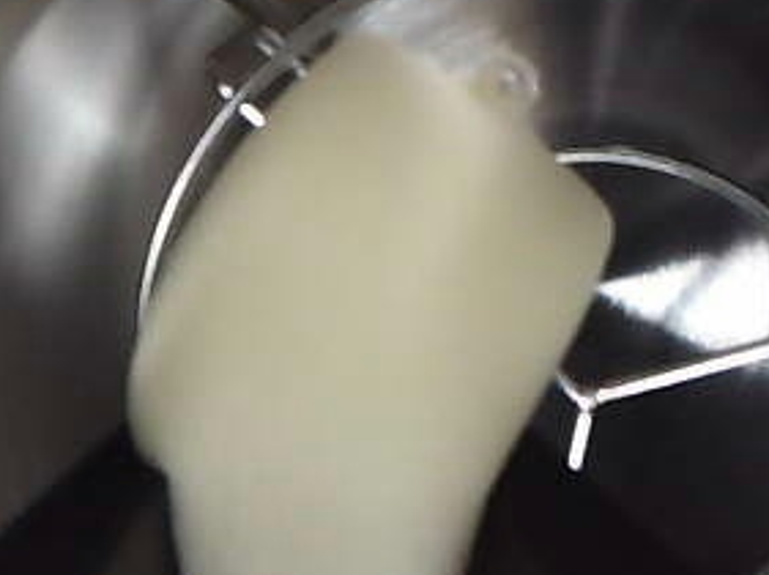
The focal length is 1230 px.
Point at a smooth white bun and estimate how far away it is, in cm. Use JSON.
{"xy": [362, 365], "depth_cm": 9.6}
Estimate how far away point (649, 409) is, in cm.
15.8
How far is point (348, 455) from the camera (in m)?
0.10
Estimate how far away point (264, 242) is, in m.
0.10
